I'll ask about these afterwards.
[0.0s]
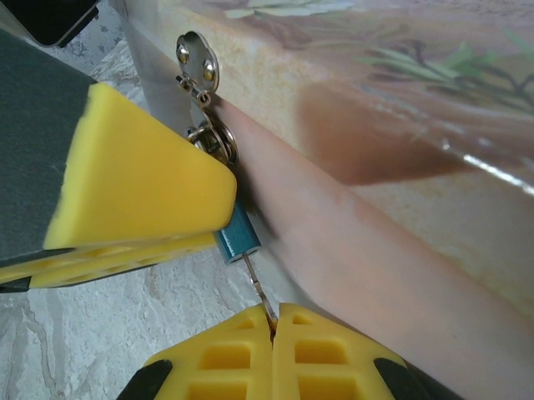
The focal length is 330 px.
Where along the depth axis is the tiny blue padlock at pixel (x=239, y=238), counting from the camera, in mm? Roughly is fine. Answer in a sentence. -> Looking through the camera, the tiny blue padlock at pixel (x=239, y=238) is about 83 mm away.
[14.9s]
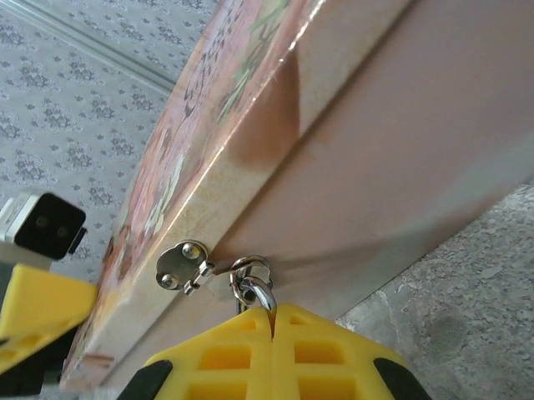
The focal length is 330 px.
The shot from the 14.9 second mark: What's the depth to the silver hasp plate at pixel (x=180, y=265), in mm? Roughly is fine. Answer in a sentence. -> The silver hasp plate at pixel (x=180, y=265) lies at roughly 92 mm from the camera.
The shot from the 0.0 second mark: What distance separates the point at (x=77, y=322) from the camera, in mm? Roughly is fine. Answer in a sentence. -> Seen from the camera, the point at (x=77, y=322) lies at a depth of 257 mm.
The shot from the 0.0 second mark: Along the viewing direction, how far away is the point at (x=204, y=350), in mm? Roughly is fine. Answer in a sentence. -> In camera coordinates, the point at (x=204, y=350) has a depth of 70 mm.
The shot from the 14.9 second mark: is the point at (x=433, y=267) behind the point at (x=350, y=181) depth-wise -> yes
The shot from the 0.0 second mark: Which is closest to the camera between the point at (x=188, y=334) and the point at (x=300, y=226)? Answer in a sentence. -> Depth-wise, of the point at (x=188, y=334) and the point at (x=300, y=226), the nearer is the point at (x=300, y=226).
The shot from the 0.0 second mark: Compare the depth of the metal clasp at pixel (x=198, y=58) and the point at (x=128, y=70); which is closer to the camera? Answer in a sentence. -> Out of the metal clasp at pixel (x=198, y=58) and the point at (x=128, y=70), closest to the camera is the metal clasp at pixel (x=198, y=58).
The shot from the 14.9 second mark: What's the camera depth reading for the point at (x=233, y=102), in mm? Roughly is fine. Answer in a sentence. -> The point at (x=233, y=102) appears at a camera distance of 78 mm.
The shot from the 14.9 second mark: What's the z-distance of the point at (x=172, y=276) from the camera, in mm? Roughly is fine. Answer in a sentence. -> The estimated depth of the point at (x=172, y=276) from the camera is 94 mm.
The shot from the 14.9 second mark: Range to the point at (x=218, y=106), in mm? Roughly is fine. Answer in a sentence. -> Measured from the camera, the point at (x=218, y=106) is 90 mm away.
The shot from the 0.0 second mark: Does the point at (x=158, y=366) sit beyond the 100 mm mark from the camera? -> no
